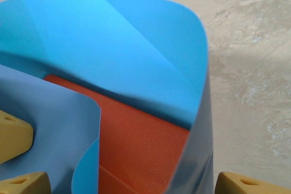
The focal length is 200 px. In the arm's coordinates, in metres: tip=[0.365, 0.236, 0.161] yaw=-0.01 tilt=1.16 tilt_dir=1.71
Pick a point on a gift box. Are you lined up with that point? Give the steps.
Gift box: at (137, 146)
Spot straight below the gripper: (132, 181)
Error right in the image ~ 0.004 m
Error up in the image ~ 0.017 m
Image right, in the arm's axes = (cos(yaw), sin(yaw)) = (cos(-0.01), sin(-0.01)) = (1.000, -0.010)
Image up, in the arm's axes = (-sin(yaw), cos(yaw)) = (0.010, 1.000)
Move = error right * image right + error up * image up = 0.004 * (1.000, -0.010) + 0.017 * (0.010, 1.000) = (0.004, 0.017) m
New position = tip + move = (0.365, 0.236) + (0.004, 0.017) = (0.369, 0.253) m
Length of the move = sqrt(0.004**2 + 0.017**2) = 0.017 m
Lined up (within 0.02 m)? 0.017 < 0.02, so yes
